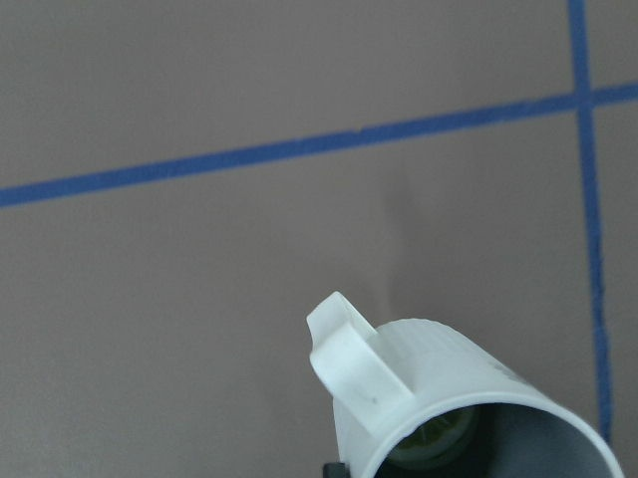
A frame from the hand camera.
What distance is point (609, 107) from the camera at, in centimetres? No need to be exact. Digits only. 27
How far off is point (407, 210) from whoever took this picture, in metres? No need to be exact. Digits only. 0.27
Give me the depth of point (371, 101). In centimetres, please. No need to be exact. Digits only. 26
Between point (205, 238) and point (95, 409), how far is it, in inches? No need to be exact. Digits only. 5
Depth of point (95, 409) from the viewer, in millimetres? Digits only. 270
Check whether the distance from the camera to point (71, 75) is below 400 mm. Yes.
